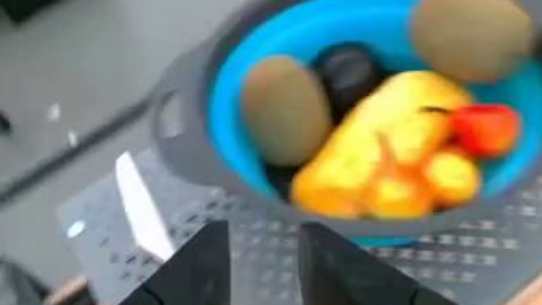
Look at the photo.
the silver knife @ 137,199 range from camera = 34.9 centimetres
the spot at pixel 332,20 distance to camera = 33.9 centimetres
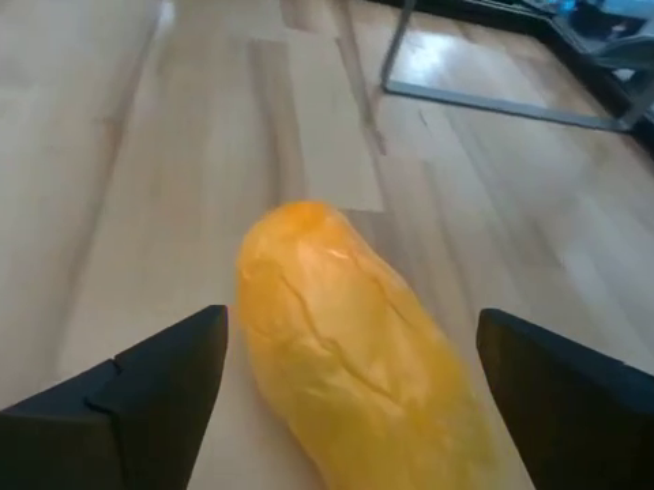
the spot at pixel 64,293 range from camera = 16.0 centimetres
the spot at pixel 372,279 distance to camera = 13.2 centimetres
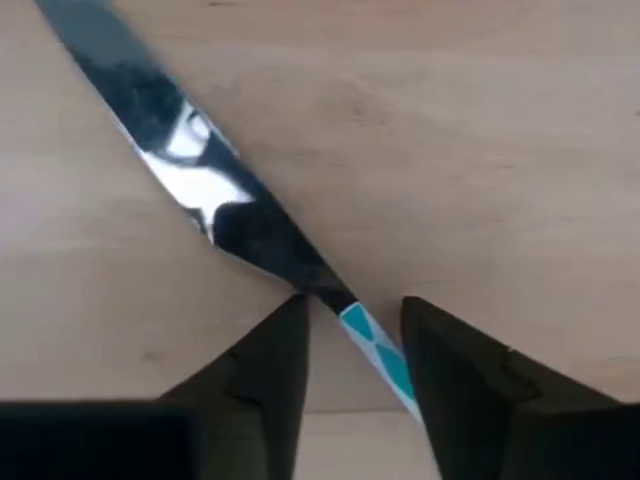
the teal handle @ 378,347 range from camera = 10.5 centimetres
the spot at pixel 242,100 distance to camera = 9.1 centimetres
